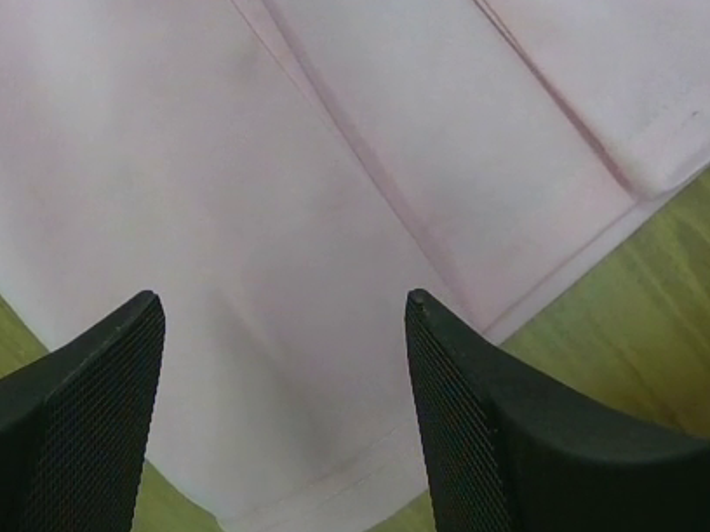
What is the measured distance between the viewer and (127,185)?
19.0cm

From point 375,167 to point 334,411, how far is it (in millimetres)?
77

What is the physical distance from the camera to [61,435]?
0.089m

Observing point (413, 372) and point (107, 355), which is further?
point (413, 372)

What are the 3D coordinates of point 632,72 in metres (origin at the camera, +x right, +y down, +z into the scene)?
(0.075, -0.053, 0.186)

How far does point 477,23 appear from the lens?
0.186m

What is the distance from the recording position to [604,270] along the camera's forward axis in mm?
206

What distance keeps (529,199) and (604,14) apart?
0.053 metres

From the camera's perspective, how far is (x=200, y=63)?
183mm

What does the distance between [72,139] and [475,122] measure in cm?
11.4

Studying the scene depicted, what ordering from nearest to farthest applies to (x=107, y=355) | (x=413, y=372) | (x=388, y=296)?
(x=107, y=355)
(x=413, y=372)
(x=388, y=296)

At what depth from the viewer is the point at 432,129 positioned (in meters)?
0.193

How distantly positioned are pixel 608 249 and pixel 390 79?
0.080 meters

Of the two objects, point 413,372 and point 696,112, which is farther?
point 696,112

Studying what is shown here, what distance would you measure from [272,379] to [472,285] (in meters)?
0.067

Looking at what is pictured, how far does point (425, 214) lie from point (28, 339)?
0.130 meters

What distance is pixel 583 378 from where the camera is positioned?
0.214 meters

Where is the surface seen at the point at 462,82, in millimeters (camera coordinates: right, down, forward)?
(30, -51, 190)

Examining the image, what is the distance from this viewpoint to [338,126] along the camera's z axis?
192mm

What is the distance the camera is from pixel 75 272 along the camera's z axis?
0.637 feet

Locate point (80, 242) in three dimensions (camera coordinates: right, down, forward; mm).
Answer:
(-80, -7, 193)

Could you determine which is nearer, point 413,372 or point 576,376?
point 413,372

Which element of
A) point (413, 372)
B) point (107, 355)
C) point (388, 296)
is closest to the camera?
point (107, 355)
